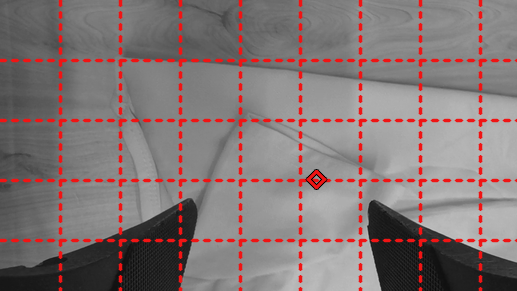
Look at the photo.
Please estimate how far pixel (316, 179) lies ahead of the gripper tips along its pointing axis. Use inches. 3.0 in
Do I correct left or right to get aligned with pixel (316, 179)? right
